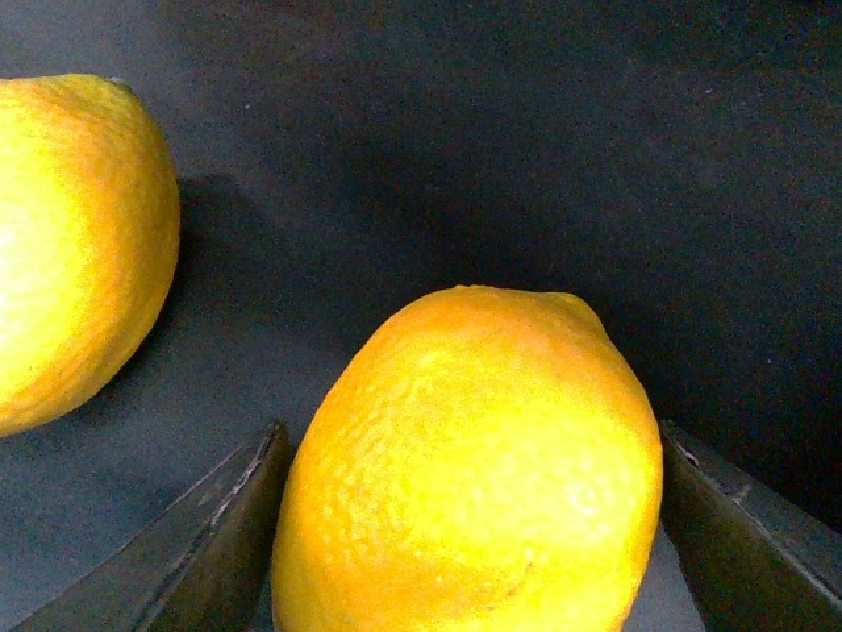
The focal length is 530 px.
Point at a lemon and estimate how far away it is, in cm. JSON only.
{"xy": [474, 461], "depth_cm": 7.0}
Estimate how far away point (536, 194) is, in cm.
15.6
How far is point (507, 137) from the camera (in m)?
0.161
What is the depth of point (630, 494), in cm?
7.4
